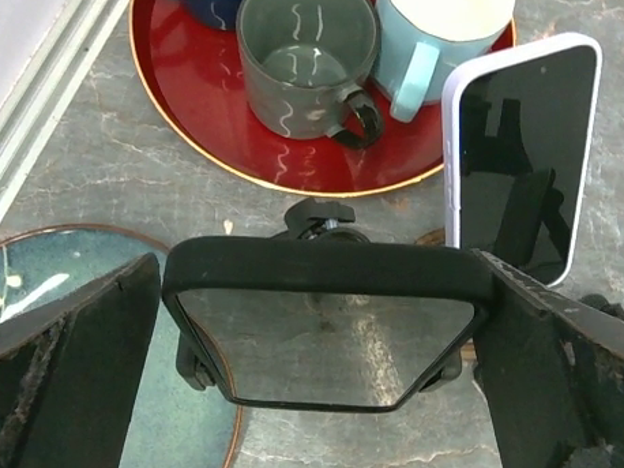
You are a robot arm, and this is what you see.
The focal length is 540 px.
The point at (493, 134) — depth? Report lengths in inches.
9.3 in
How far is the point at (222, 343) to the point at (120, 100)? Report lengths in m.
0.310 m
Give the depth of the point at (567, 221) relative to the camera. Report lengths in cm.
28.6 cm
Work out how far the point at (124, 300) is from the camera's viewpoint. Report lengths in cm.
12.4 cm
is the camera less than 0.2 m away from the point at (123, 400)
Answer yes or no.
yes
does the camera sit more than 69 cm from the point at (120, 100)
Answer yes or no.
no
